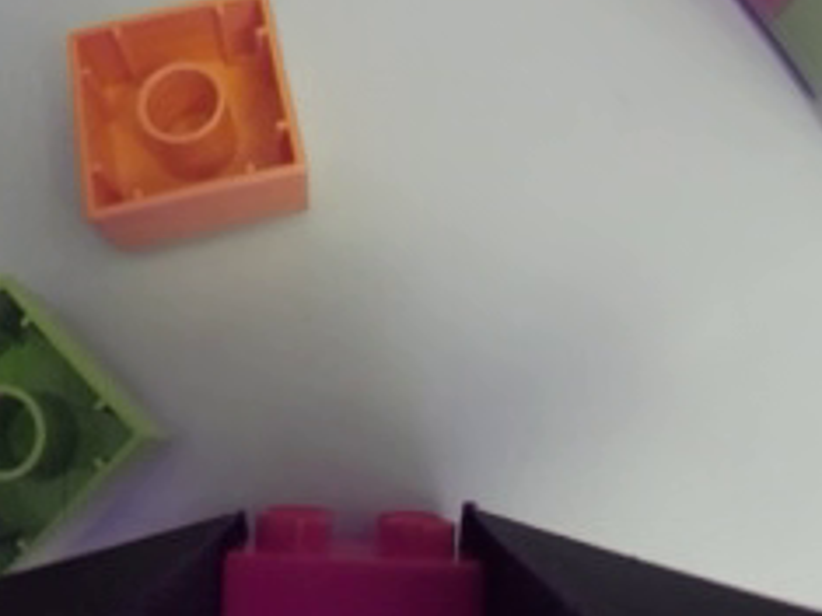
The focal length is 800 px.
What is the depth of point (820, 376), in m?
0.130
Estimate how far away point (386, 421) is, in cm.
12.6
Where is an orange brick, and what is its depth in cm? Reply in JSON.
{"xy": [190, 141], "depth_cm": 11.0}
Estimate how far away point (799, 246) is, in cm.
13.5
